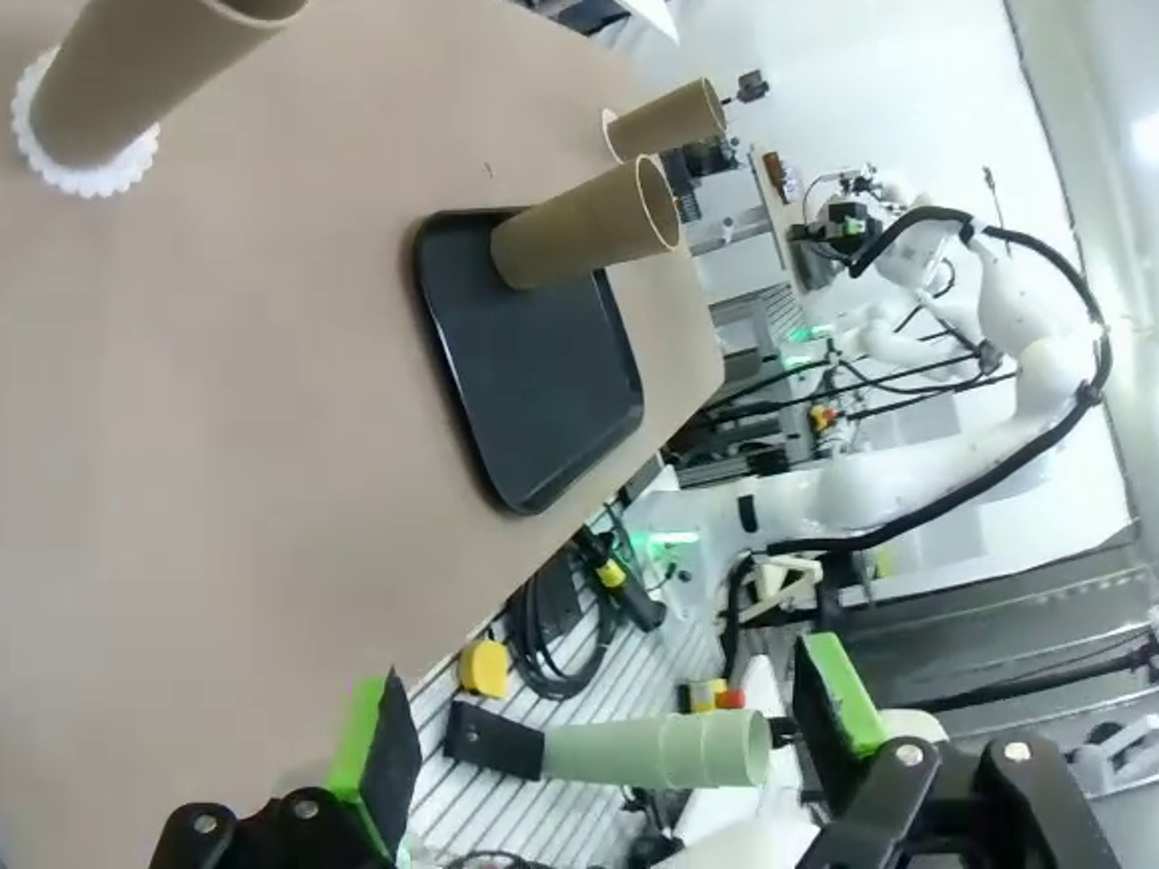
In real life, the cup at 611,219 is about 171 millimeters long.
